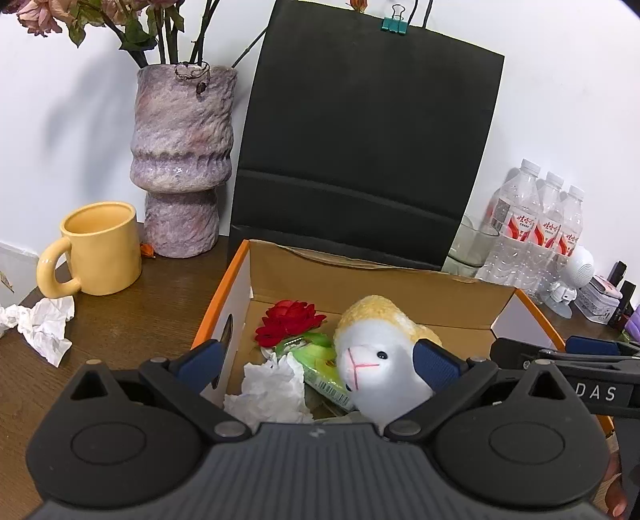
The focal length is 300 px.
1. Direction in the image for moving the white tissue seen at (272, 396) to the black paper bag seen at (367, 125)? Answer up or down.
up
2. If the robot picked up the black paper bag seen at (367, 125), which horizontal direction would it need to carry it to reach the yellow mug?
left
3. The white tissue is where the cardboard box seen at (467, 311) needs to go. Does it have to move closer to the camera or farther from the camera?
closer
4. If the robot picked up the white tissue, which way would it have to carry it in the image to reach the cardboard box seen at (467, 311), down or up?
up
5. which way does the white tissue need to move to get to the yellow mug? left or right?
left
6. Picture-wise, does getting the white tissue to the yellow mug require moving it down or up?
up
7. Which way does the white tissue need to move relative to the camera to reach the black paper bag seen at (367, 125), farther or closer?
farther
